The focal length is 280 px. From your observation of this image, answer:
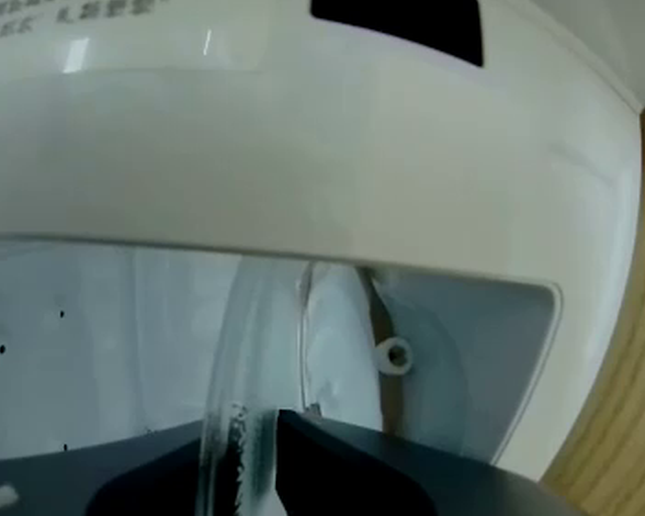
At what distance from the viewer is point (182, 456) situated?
0.057 metres

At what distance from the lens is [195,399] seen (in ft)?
0.943

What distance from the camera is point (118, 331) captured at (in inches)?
8.95

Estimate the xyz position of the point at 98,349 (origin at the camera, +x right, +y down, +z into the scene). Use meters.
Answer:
(-0.203, 0.082, 0.194)

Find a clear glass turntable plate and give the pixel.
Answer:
(248, 370)

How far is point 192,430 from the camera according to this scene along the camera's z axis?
72 millimetres

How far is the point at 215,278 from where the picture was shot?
28.0cm

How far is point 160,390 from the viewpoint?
27.3cm

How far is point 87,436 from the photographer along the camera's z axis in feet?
0.527

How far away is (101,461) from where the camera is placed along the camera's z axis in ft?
0.143

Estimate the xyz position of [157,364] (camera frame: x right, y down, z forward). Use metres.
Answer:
(-0.190, 0.123, 0.270)
